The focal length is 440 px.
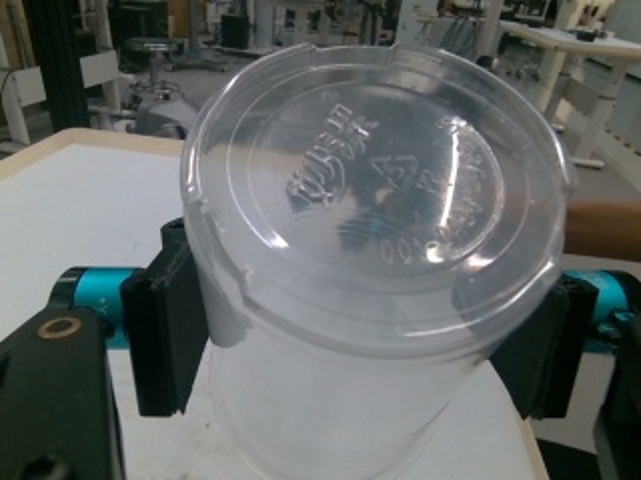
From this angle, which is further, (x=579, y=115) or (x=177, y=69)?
(x=177, y=69)

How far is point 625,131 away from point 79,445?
399.3 cm

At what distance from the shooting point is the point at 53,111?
1242 mm

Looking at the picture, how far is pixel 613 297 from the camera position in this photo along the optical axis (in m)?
0.085

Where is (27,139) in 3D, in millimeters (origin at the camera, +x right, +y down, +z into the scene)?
(-1400, -483, 1992)

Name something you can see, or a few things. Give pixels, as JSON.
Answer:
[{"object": "clear plastic cup", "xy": [373, 269]}]

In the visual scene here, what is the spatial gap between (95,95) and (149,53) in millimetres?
590

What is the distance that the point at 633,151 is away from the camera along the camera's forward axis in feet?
9.527

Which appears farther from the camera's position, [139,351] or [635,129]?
[635,129]

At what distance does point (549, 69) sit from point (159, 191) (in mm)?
3396

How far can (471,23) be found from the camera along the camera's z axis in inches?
119.96

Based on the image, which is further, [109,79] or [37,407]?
[109,79]

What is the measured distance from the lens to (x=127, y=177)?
0.505 m

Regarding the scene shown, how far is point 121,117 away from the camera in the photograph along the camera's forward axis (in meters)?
2.459

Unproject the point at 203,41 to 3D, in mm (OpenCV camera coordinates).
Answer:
(-1197, -2032, 4361)

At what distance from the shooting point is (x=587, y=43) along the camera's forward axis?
2.573 m

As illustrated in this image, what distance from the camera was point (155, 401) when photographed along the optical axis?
0.266ft

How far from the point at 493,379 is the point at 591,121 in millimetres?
3131
